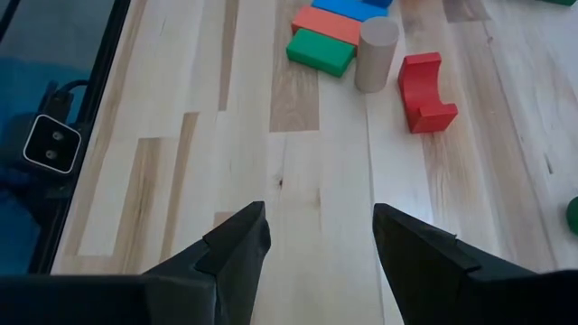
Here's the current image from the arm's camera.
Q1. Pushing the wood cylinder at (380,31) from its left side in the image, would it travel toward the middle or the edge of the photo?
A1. the edge

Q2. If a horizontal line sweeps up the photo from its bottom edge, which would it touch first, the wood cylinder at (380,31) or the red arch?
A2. the red arch

